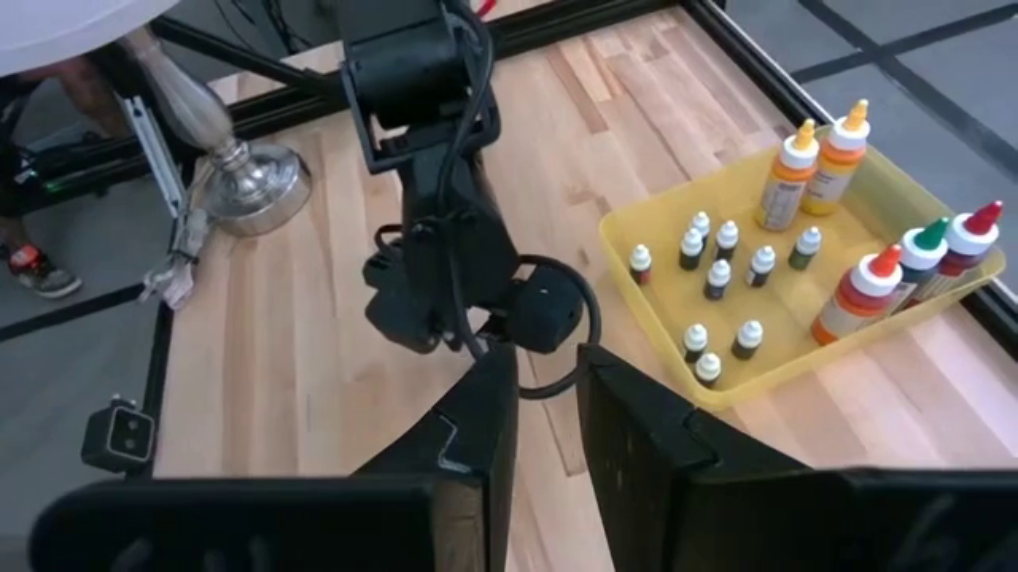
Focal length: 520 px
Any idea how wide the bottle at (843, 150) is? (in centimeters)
I'd say 3.6cm.
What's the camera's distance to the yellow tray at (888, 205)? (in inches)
Close to 18.2in.
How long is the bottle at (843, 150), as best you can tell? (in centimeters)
Approximately 10.9cm.
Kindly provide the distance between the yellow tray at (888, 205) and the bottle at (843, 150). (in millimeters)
Close to 75mm.
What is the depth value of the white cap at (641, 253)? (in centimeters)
The camera is 46.4cm from the white cap at (641, 253).
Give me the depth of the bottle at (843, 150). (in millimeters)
Roughly 440mm.
